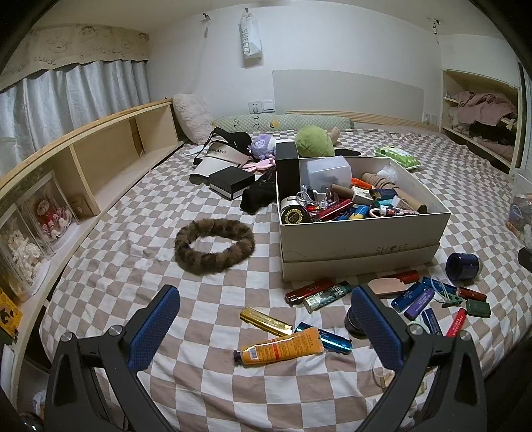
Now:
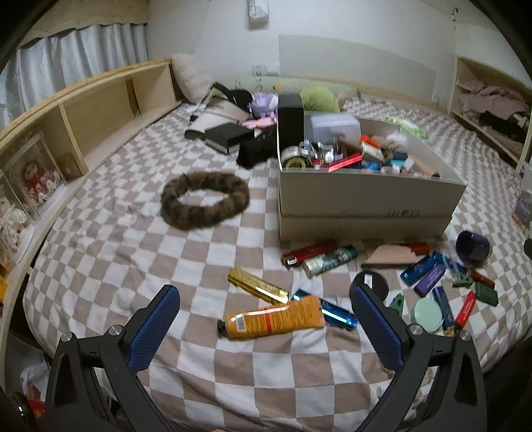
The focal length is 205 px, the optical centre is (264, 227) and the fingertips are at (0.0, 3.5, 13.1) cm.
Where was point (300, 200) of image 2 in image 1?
[298, 248]
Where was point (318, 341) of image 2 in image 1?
[318, 364]
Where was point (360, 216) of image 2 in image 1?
[352, 255]
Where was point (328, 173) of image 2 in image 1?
[321, 224]
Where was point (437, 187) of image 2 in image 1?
[423, 220]
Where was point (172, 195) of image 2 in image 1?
[185, 243]
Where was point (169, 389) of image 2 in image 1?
[193, 409]
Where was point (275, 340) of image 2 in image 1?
[282, 365]
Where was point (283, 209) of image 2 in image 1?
[284, 255]
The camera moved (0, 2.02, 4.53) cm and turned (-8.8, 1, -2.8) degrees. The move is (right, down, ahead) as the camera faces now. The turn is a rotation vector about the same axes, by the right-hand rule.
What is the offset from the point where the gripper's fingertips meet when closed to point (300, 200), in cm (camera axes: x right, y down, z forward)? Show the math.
In image 1: (298, 248)
Lens distortion: too large to triangulate
Depth ≈ 24.7 cm
Right of the camera ≈ 4.5 cm
Down from the camera ≈ -3.4 cm
Offset = (right, down, depth) - fingertips = (4.5, -3.4, 24.7) - (0.0, 3.5, 13.1) = (4.5, -6.9, 11.6) cm
If I closed now, would that point be between the fingertips? no
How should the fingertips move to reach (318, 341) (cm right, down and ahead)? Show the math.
In image 1: (318, 364)
Lens distortion: too large to triangulate
Depth ≈ 18.3 cm
Right of the camera ≈ 5.6 cm
Down from the camera ≈ 11.8 cm
Offset = (right, down, depth) - fingertips = (5.6, 11.8, 18.3) - (0.0, 3.5, 13.1) = (5.6, 8.3, 5.2) cm
If I closed now, would that point be between the fingertips? no
